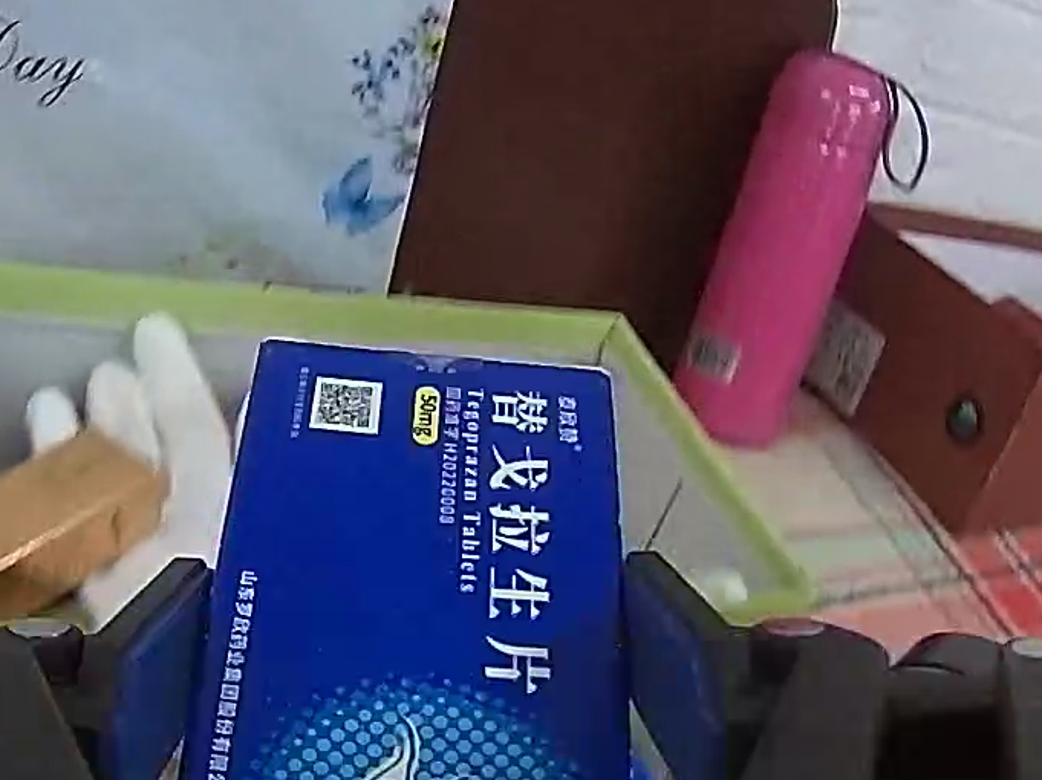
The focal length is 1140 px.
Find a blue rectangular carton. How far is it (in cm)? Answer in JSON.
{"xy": [410, 698], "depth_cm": 12.5}
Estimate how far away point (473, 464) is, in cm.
15.2
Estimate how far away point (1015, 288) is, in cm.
72.4
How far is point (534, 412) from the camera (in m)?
0.160
